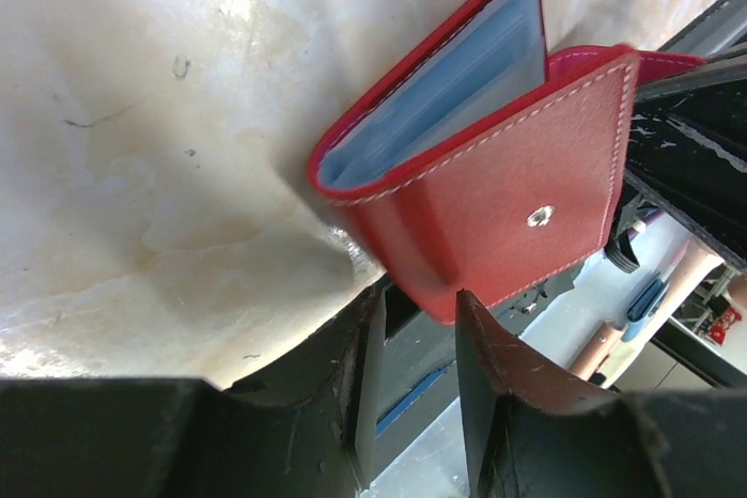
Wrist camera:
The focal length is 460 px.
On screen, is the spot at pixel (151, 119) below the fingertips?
no
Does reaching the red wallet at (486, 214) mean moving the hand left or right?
right
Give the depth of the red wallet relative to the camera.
approx. 12.2 cm
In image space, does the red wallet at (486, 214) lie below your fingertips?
no
